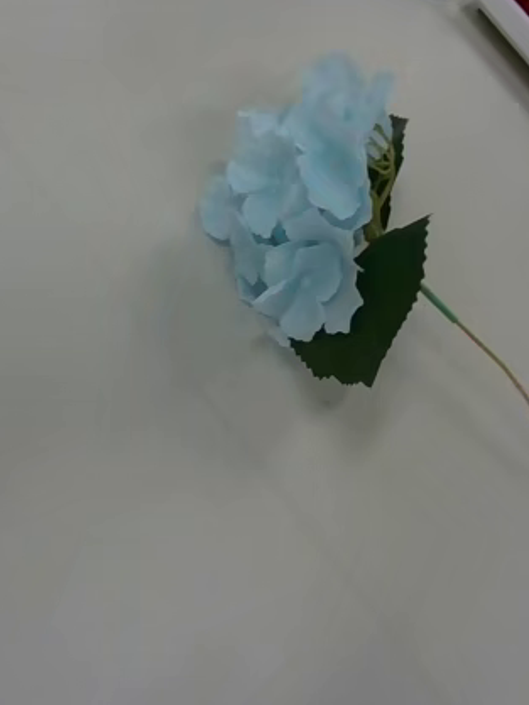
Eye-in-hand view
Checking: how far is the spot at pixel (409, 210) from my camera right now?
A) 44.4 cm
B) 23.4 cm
A) 44.4 cm
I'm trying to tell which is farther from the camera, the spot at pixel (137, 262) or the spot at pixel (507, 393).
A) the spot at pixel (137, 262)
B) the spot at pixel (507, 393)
B) the spot at pixel (507, 393)
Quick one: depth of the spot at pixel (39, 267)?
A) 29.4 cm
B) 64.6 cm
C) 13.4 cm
A) 29.4 cm
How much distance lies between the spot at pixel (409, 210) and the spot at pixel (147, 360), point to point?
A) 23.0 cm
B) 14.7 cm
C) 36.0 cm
A) 23.0 cm
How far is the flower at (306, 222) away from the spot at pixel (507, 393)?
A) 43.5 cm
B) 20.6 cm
B) 20.6 cm
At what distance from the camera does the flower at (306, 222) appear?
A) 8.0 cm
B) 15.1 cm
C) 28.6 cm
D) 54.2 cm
C) 28.6 cm
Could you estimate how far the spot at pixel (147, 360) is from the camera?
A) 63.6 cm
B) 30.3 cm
B) 30.3 cm
